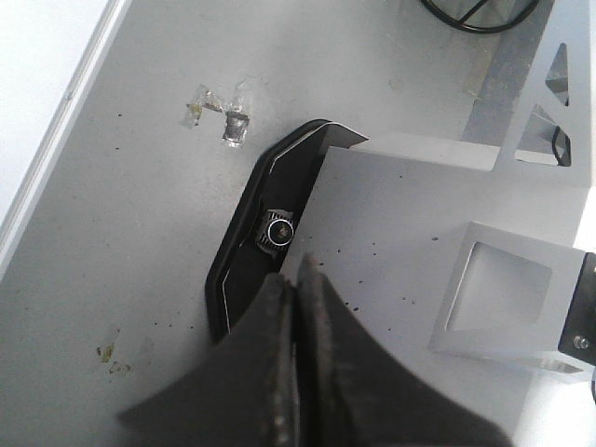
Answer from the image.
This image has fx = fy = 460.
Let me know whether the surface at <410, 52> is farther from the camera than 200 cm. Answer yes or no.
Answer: no
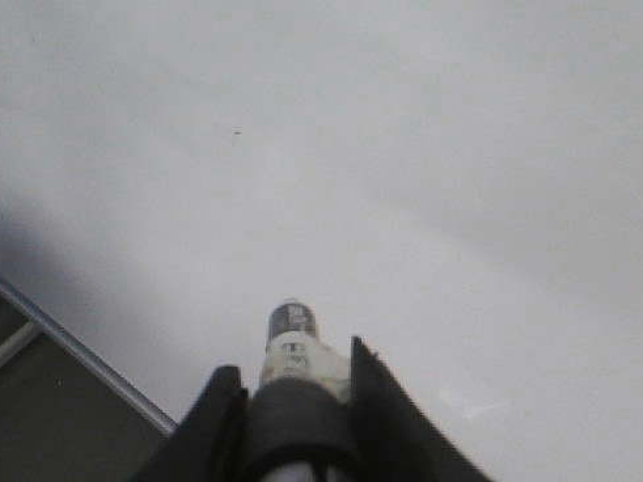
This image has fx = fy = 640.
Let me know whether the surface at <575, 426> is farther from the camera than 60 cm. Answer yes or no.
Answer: no
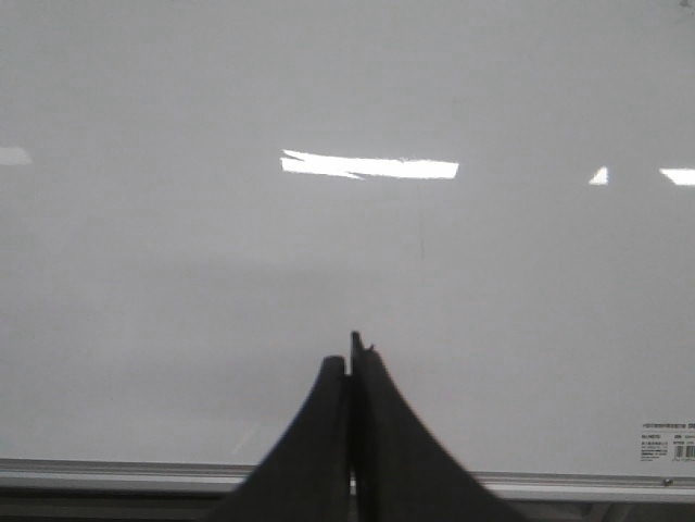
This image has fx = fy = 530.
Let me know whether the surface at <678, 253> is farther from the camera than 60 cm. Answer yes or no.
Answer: no
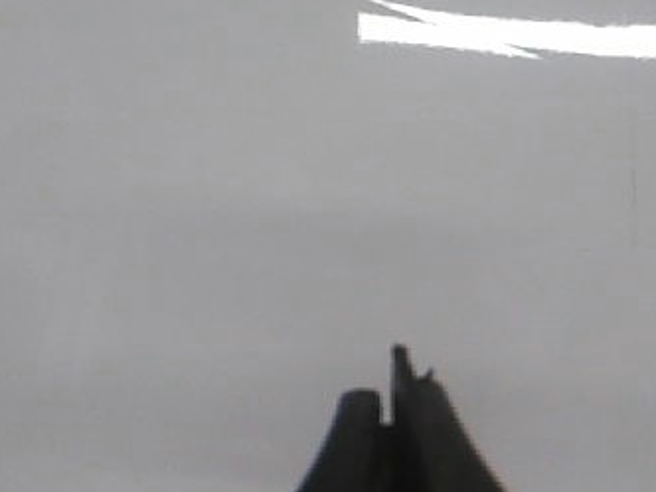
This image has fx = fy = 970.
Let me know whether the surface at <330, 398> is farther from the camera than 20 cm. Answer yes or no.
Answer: yes
